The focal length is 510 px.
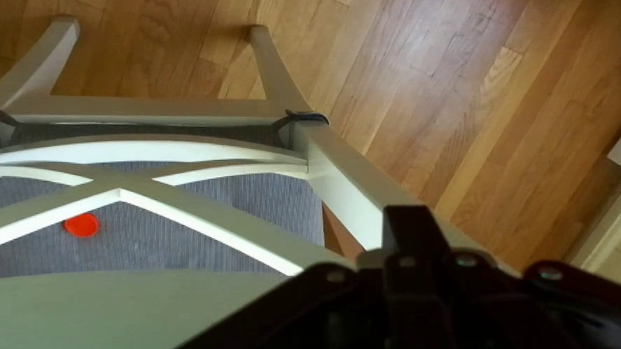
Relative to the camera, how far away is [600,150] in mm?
1260

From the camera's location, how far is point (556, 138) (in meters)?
1.22

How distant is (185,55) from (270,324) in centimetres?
92.5

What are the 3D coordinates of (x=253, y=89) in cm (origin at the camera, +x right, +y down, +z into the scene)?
(-11.4, -16.8, 101.8)

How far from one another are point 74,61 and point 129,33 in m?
0.11

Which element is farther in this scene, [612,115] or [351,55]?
[612,115]

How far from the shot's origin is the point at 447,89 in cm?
110.7

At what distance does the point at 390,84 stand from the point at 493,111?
0.859ft

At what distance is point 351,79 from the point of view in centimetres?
105.2

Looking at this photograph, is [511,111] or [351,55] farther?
[511,111]

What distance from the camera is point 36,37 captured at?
895 mm

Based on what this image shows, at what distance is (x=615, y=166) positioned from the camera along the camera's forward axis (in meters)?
1.29

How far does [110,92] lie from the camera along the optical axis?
3.163ft

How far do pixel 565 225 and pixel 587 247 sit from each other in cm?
8.2

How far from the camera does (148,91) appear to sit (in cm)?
97.7

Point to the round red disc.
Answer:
(81,224)

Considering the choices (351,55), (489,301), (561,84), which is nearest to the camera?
(489,301)

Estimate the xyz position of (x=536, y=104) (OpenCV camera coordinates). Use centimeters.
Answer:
(51.7, -16.0, 116.8)
